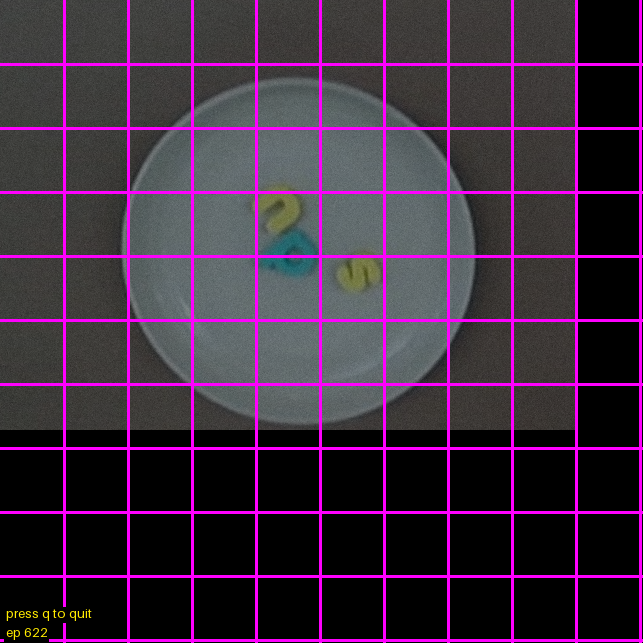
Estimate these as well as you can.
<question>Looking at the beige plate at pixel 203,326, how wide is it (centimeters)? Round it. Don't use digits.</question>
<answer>twenty centimetres</answer>
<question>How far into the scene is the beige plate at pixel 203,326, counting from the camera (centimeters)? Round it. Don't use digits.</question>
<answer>fifty-seven centimetres</answer>
